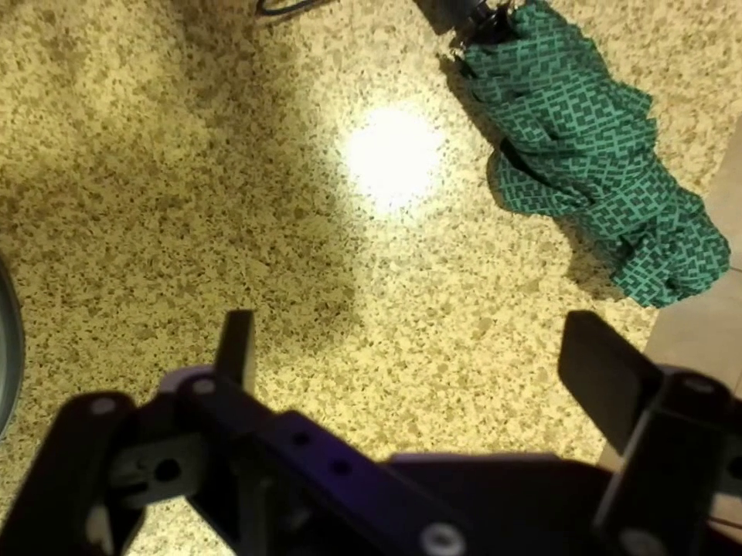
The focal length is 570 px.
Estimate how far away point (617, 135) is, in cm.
31.6
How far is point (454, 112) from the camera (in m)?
0.37
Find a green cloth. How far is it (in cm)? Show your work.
Pixel: (596, 147)
Endpoints: (516, 39), (661, 307)
Apparent size = √((661 − 516)² + (307 − 39)²) = 305 px
Actual size ≈ 18.5 cm
Depth = focal length × actual size ÷ apparent size = 570 × 18.5 ÷ 305 = 34.6 cm
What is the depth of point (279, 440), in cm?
9.1
